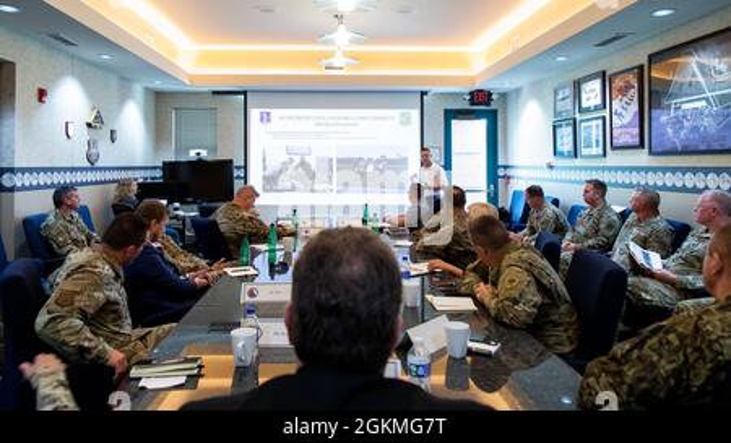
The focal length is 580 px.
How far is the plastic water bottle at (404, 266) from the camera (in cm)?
322.9
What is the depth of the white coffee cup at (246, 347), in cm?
164.6
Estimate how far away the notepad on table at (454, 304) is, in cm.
241.0
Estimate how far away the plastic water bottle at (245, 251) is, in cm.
350.6
